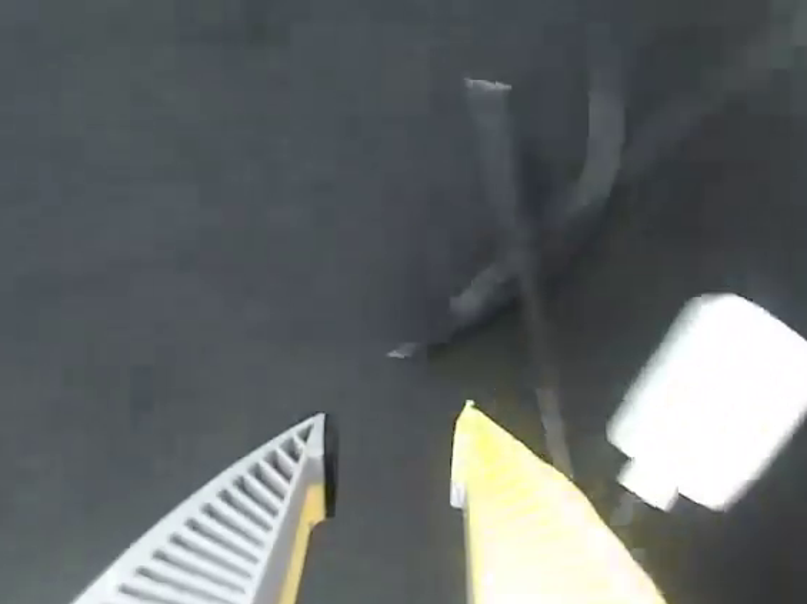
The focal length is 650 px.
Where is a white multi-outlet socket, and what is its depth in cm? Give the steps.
Pixel: (717, 400)
Endpoints: (643, 500), (777, 318)
Apparent span = √((777 − 643)² + (500 − 318)²) = 226 px
Actual span ≈ 6.2 cm
Depth = focal length × actual span / apparent span = 650 × 6.2 / 226 = 17.8 cm
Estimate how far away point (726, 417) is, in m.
0.178
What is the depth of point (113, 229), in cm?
18.9
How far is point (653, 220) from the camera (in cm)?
18.3
